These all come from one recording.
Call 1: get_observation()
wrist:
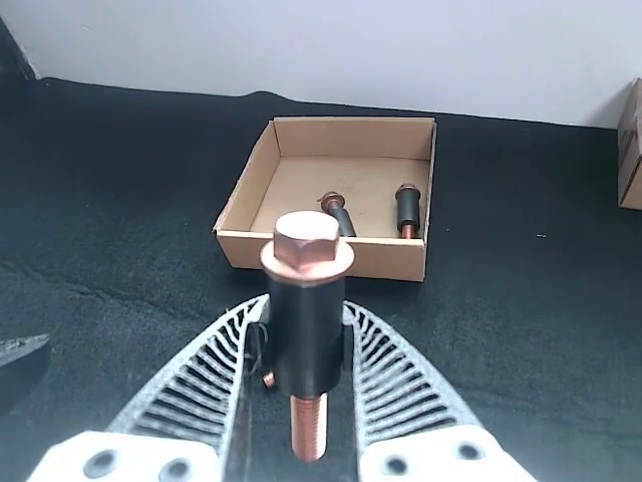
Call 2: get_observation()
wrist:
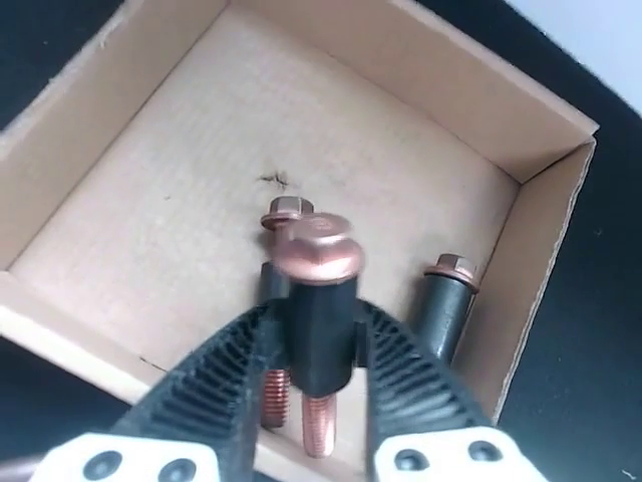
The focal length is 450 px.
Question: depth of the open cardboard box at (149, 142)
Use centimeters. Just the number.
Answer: 18.7

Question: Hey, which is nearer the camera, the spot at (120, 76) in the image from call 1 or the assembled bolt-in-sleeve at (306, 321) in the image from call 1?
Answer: assembled bolt-in-sleeve at (306, 321) in the image from call 1

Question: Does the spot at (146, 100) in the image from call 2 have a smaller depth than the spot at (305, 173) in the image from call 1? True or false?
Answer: true

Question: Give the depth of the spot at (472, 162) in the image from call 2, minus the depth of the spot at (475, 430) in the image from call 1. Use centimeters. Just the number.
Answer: 13.0

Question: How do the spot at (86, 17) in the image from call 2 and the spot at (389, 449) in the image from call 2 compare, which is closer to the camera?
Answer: spot at (389, 449) in the image from call 2

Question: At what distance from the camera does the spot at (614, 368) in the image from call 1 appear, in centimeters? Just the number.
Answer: 27.7

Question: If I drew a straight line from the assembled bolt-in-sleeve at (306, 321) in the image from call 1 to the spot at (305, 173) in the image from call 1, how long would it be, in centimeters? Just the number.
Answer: 34.7

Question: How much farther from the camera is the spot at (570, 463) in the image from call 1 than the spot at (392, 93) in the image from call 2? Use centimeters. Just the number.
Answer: 3.4

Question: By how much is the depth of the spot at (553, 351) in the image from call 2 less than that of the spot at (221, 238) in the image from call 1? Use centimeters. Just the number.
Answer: 14.0

